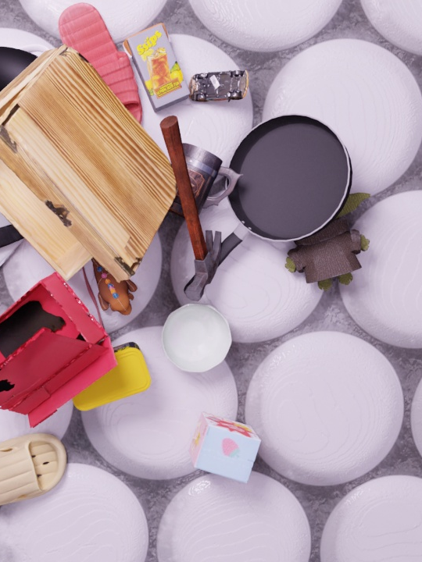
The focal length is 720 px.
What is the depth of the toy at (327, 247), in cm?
118.8
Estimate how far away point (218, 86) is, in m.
1.156
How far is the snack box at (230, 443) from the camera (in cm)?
120.8
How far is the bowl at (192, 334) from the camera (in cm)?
121.0
